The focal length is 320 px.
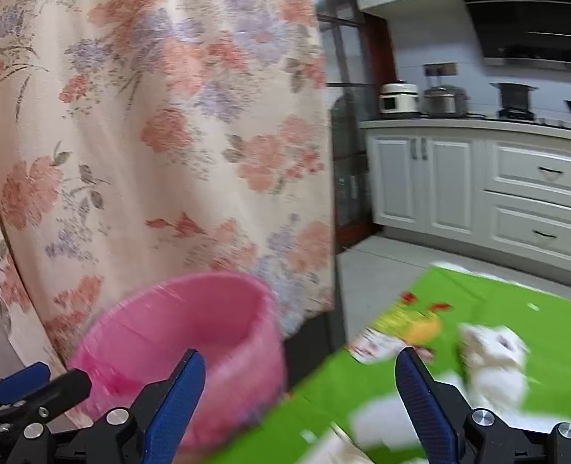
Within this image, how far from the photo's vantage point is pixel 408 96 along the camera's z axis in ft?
5.803

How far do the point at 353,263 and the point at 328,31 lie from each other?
63.57 inches

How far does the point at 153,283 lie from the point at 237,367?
326 mm

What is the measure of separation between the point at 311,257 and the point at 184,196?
1.075 feet

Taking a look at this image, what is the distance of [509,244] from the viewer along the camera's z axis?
137.5 cm

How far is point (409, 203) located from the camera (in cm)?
184.5

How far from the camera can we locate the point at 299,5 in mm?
572

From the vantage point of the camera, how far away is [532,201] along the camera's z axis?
3.975 feet

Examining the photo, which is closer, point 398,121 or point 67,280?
point 67,280

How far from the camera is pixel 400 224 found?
1955 millimetres

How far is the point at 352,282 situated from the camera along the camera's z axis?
167.7 centimetres

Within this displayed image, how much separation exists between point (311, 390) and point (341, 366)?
0.044 meters

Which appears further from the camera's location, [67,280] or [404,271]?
[404,271]

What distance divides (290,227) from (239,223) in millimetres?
141

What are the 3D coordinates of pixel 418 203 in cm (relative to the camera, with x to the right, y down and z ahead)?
(80.0, -18.7, 179.2)

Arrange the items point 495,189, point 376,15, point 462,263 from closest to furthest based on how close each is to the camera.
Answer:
point 495,189
point 462,263
point 376,15

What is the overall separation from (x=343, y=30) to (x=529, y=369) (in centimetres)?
236.5

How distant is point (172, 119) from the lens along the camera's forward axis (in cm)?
43.9

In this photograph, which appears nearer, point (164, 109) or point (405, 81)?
point (164, 109)

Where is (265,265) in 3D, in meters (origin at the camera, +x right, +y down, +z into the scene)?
(-0.039, 0.064, 0.609)

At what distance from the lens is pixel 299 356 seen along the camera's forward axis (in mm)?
729

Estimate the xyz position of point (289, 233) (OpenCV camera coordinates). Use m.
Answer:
(0.009, 0.003, 0.653)

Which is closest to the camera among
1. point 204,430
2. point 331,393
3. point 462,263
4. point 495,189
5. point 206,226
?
point 204,430
